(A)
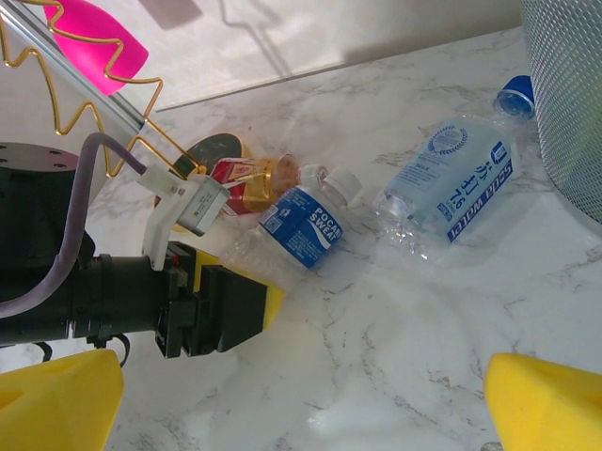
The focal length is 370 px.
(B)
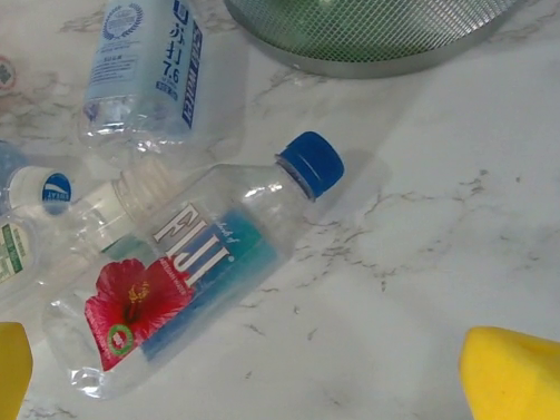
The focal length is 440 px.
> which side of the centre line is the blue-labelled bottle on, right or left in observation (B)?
left
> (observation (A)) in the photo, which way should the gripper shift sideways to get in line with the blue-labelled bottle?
right
